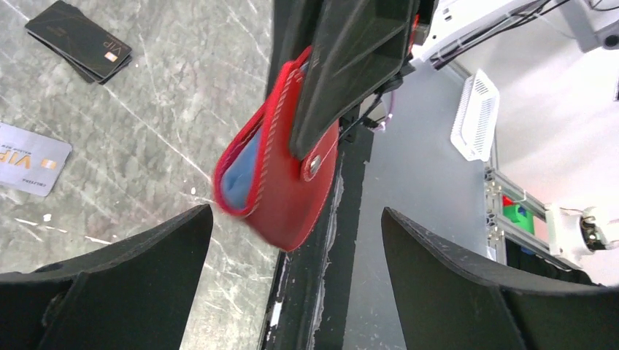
Operator: In reach or out of reach: with a 1.3 cm straight-line reach from the fingertips, is the red leather folding card holder @ (271, 189) within reach? (yes/no)
Robot: No.
Operator: Which side should the gripper move toward to decrease its distance from the blue pocket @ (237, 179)?
Robot: Left.
